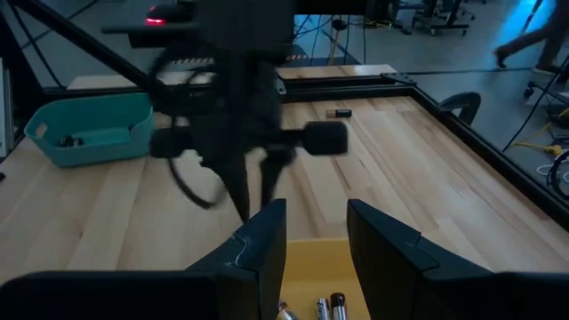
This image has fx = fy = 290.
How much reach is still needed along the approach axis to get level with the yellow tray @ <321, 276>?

around 13.0 centimetres

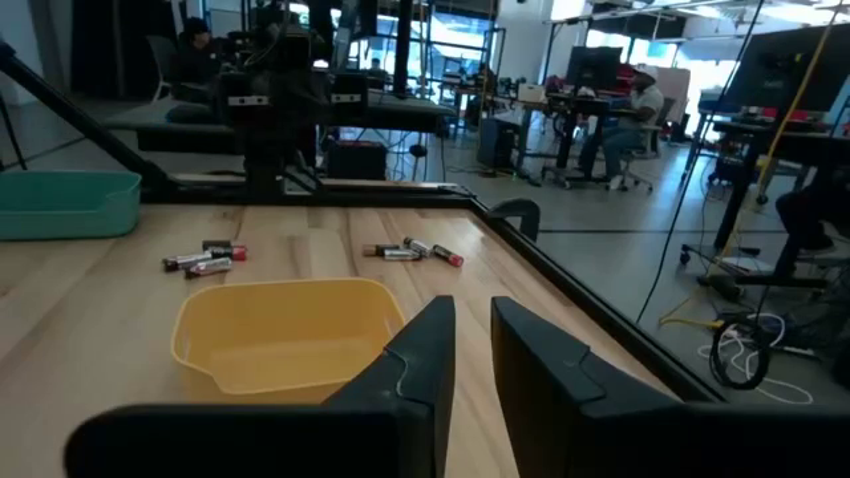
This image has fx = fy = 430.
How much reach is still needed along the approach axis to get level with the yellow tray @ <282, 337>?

around 22.3 centimetres

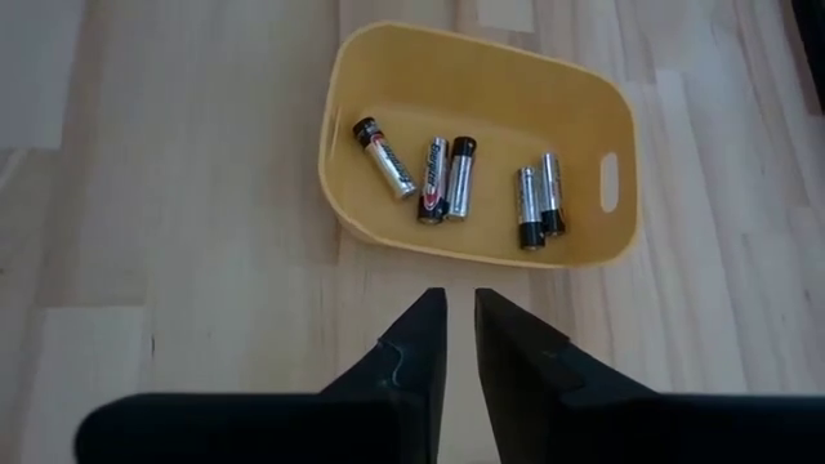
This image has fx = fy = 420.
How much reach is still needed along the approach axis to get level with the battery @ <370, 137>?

around 14.1 centimetres

